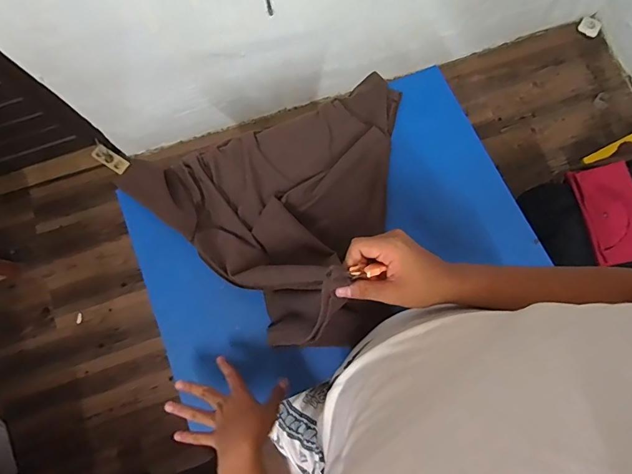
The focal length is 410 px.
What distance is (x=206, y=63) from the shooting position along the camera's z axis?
1398 millimetres

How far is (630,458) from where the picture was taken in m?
0.189

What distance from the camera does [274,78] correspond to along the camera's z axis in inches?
60.37

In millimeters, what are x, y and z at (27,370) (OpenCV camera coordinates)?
(-1017, 473, 1548)

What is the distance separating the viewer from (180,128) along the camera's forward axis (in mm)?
1681

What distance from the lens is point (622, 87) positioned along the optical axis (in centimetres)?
163.8

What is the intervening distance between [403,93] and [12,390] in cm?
162.0

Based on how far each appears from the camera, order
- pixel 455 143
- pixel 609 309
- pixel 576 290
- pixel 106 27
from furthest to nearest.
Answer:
pixel 106 27 > pixel 455 143 > pixel 576 290 > pixel 609 309

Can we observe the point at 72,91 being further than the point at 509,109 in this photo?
No

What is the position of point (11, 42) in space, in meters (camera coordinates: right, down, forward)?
(-0.751, -0.484, 1.086)

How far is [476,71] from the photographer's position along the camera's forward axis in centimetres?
170.0

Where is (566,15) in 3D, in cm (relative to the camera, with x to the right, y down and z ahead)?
(102.8, -91.0, 159.6)

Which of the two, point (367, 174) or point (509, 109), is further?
point (509, 109)

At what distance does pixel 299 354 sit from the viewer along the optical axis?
27.79 inches

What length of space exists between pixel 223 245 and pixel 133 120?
1.064 m

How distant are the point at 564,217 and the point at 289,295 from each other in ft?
2.672

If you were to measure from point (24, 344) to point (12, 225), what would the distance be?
450mm

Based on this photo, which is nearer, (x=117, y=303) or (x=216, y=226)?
(x=216, y=226)

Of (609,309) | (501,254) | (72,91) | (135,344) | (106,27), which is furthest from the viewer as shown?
(135,344)

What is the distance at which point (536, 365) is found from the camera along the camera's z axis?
0.272 m

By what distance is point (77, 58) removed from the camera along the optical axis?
4.021 ft

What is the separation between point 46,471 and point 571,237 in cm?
183.9

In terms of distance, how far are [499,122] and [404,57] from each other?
0.477m
